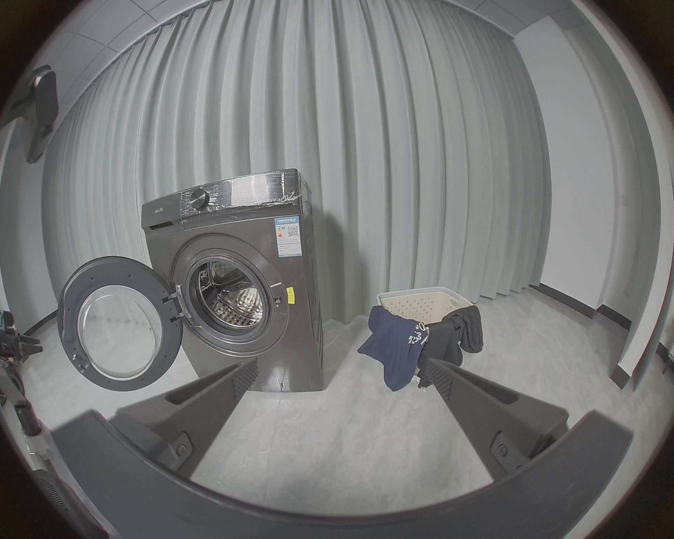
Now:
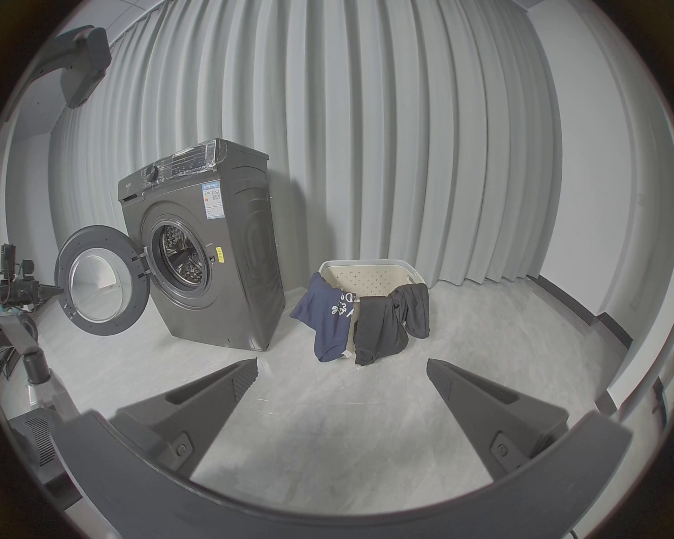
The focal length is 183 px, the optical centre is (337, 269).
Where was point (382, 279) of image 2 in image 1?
[425, 306]
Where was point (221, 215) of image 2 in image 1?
[298, 253]
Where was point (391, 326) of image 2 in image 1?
[454, 347]
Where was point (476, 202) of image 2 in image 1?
[486, 227]
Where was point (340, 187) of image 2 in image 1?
[374, 220]
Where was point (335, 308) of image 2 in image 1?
[411, 338]
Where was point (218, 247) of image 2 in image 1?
[289, 288]
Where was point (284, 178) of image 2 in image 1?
[319, 211]
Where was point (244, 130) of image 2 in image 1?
[276, 160]
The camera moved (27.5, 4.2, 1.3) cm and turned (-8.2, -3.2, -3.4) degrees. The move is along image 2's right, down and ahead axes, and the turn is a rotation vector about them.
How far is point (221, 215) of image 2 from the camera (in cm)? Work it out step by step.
Same point in image 1: (298, 253)
Lens distortion: too large to triangulate
Depth by eye: about 48.8 cm
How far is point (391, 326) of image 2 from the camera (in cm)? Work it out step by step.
Same point in image 1: (454, 347)
Lens distortion: too large to triangulate
Depth by eye: about 58.7 cm
